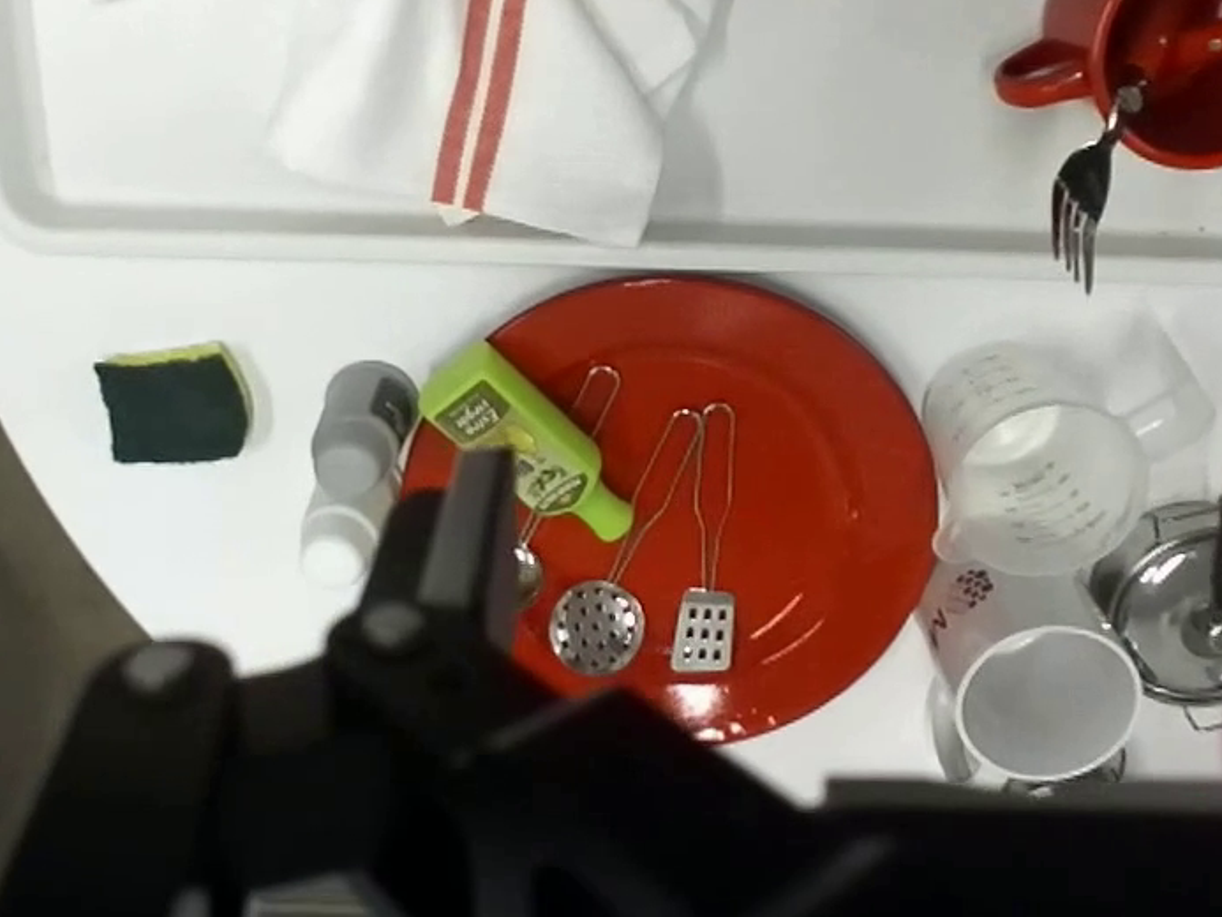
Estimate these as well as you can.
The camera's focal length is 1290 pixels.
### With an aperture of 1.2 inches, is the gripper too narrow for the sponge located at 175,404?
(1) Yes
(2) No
1

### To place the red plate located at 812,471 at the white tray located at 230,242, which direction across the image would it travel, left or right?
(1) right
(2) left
2

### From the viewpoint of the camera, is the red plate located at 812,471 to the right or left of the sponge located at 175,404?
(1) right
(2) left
1

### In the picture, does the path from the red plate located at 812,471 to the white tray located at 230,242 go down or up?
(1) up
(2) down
1

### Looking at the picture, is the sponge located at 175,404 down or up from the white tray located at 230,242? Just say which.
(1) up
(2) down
2

